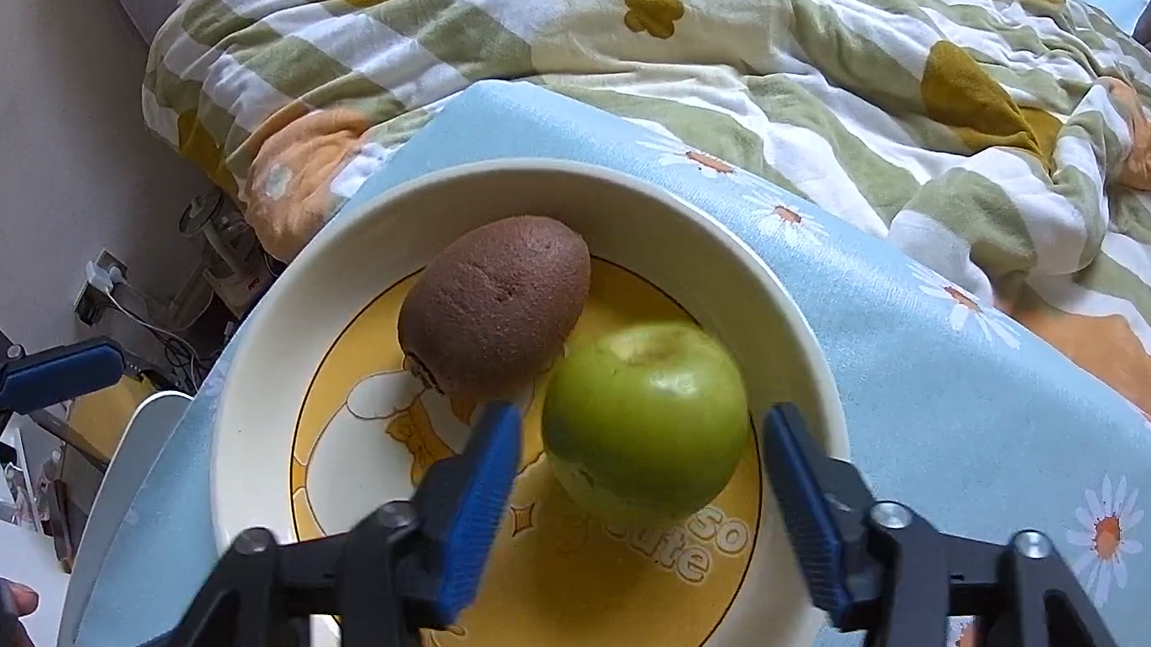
What is the depth value of the flowered quilt at column 637, row 29 in meters?
0.500 metres
Can I get the width of the green apple at column 648, row 417 in meters?
0.052 metres
depth from camera for the cream plate at column 259, row 383
Report lengths in meters.
0.143 metres
Guess how far the brown kiwi at column 495, row 315 is from the lens. Report lengths in meters.
0.136 metres
ok so the green apple at column 648, row 417 and the blue daisy cloth at column 1013, row 407, which one is further away from the camera in this shot
the blue daisy cloth
